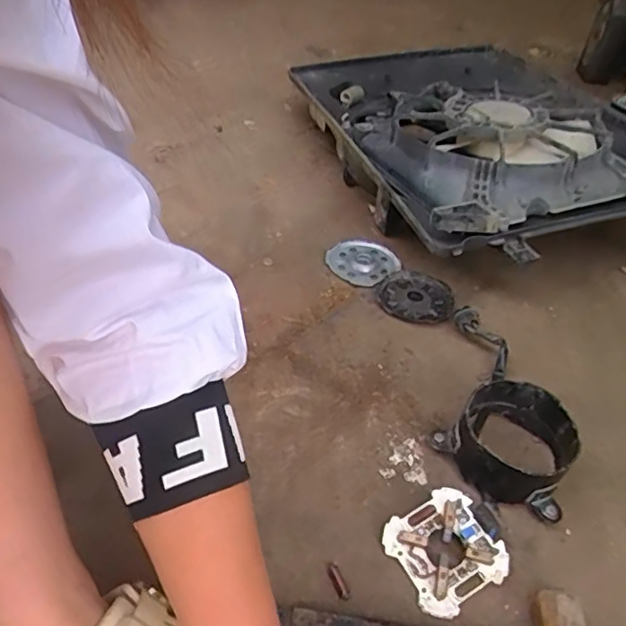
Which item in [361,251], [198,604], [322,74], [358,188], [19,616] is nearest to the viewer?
[198,604]

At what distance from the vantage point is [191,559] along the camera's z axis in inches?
11.05

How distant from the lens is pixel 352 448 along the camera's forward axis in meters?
0.60

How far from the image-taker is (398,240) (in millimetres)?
905

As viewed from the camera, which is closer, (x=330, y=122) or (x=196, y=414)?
(x=196, y=414)

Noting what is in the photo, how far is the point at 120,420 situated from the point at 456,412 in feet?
1.46

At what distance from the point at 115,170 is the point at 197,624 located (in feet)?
0.72

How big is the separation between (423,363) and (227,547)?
0.46 metres

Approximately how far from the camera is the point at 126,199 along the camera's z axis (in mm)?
268

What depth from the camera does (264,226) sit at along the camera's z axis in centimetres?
90.6

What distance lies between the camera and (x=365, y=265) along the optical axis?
84.9 cm

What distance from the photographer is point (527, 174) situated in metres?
0.82

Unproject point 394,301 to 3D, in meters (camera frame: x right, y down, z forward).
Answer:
(0.111, -0.015, 0.789)

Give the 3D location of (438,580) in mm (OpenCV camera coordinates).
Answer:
(107, 228, 490)

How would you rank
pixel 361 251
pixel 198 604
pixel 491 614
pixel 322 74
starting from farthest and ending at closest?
pixel 322 74
pixel 361 251
pixel 491 614
pixel 198 604

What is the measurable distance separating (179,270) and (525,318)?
2.004ft

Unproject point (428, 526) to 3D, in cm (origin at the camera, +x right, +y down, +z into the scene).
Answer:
(10.5, 19.3, 52.2)

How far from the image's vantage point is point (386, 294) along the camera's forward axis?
799 millimetres

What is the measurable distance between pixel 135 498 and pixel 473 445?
0.36 m

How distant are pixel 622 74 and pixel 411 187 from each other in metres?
1.52

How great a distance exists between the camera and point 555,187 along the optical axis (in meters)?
0.87

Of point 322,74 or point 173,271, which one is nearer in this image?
point 173,271

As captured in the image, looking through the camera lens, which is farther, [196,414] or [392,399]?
[392,399]
